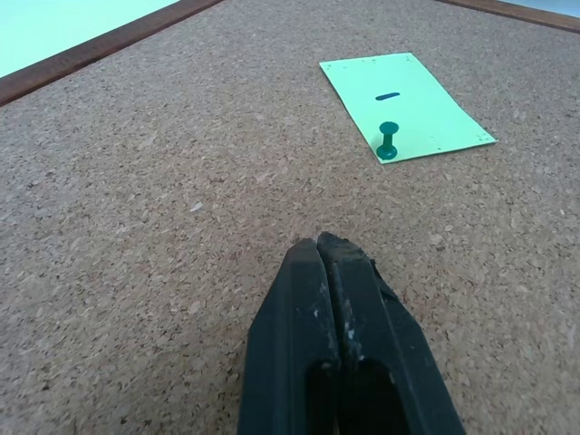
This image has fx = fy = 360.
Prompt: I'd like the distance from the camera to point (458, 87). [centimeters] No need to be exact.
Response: It's 17 cm away.

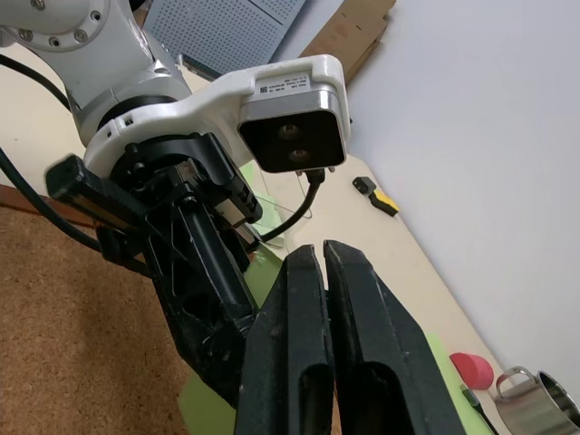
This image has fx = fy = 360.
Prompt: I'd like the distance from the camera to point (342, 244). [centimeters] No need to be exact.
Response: It's 9 cm away.

